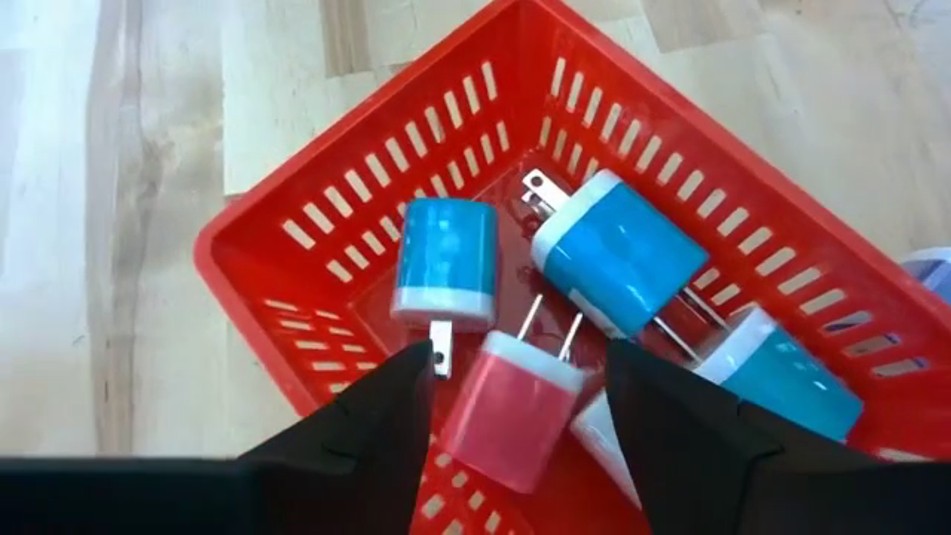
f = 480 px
<question>Quick one: gripper-relative move to the red tray at (526, 95), all three components, in cm?</question>
<answer>right: 0.4 cm, up: 5.6 cm, forward: 6.1 cm</answer>
